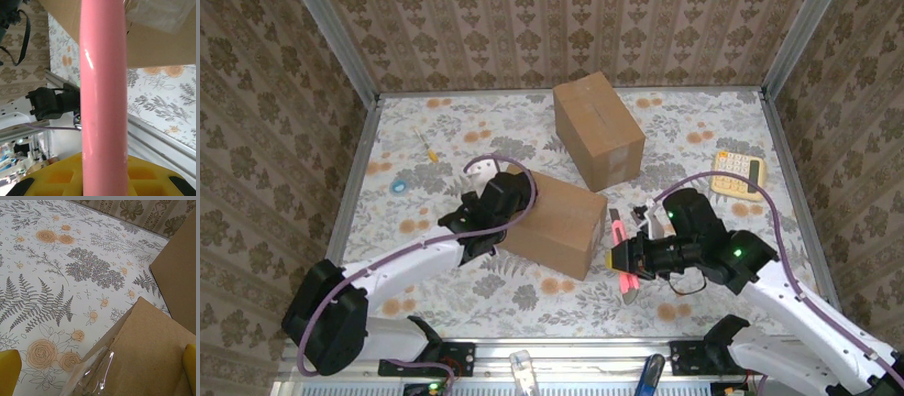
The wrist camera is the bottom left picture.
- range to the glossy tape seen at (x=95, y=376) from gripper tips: 1.9 centimeters
